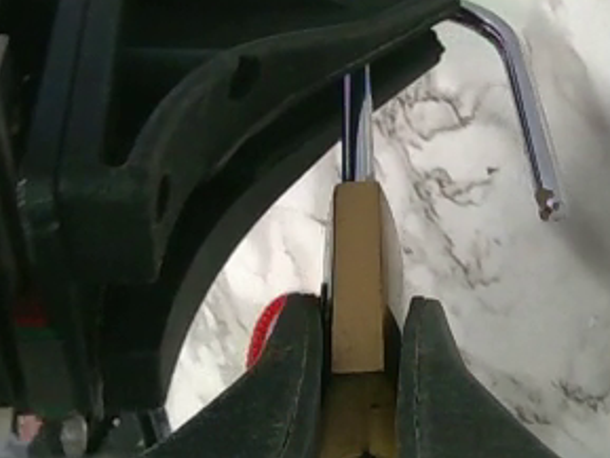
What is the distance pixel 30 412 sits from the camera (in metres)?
0.156

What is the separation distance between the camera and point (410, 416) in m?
0.091

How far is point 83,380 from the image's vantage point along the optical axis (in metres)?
0.148

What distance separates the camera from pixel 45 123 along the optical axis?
0.124m

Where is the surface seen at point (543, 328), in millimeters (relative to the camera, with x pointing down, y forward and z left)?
(30, 246, -73)

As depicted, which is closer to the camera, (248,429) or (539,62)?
(248,429)

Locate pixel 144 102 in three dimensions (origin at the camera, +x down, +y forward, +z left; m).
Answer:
(-0.022, 0.147, 0.027)

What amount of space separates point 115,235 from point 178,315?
3.6 centimetres

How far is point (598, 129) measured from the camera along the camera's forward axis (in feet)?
0.775

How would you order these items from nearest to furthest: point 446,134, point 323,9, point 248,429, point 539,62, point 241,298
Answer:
point 248,429 < point 323,9 < point 539,62 < point 446,134 < point 241,298

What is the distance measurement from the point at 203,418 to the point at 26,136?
0.186ft

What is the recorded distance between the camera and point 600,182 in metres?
0.235

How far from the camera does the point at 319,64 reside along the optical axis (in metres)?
0.169

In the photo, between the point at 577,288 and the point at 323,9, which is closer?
the point at 323,9

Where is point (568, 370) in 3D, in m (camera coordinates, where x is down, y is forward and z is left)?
(0.042, 0.237, -0.078)

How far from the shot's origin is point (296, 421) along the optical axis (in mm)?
92

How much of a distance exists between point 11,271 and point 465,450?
0.085 m

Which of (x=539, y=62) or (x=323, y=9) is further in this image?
(x=539, y=62)

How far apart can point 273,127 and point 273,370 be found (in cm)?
8.2

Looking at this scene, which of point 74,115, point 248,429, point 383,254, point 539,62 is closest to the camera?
point 248,429

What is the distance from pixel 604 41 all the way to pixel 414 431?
0.187m

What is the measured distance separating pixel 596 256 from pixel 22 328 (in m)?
0.160

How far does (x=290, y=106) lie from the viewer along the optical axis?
169 mm
